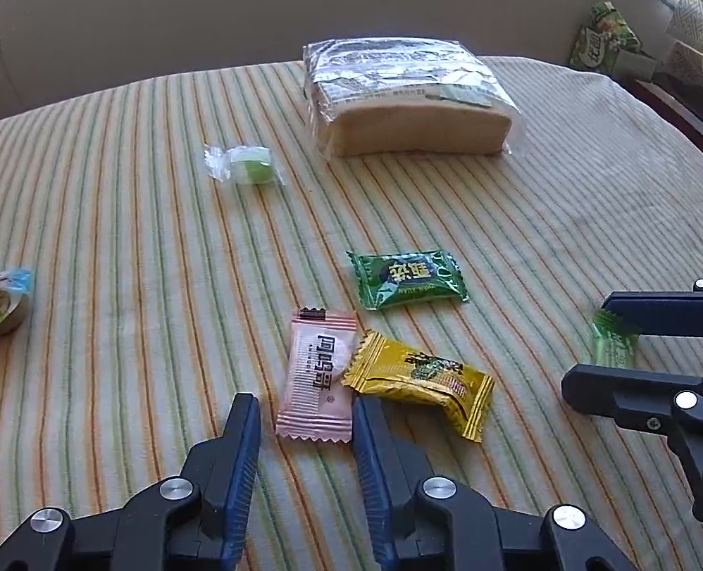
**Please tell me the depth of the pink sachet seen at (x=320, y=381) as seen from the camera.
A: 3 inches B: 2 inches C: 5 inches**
C

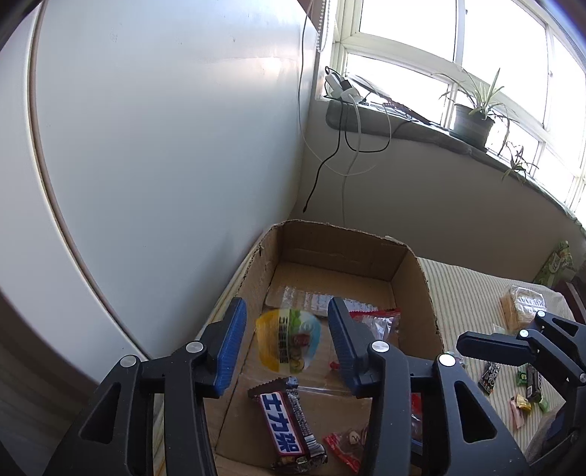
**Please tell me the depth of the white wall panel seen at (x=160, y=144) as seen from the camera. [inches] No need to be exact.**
5 inches

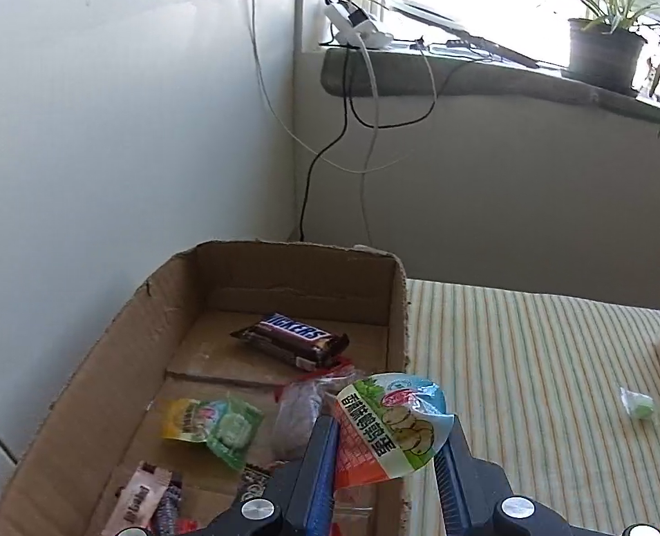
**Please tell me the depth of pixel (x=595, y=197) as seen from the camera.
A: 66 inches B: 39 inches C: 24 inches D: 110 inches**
C

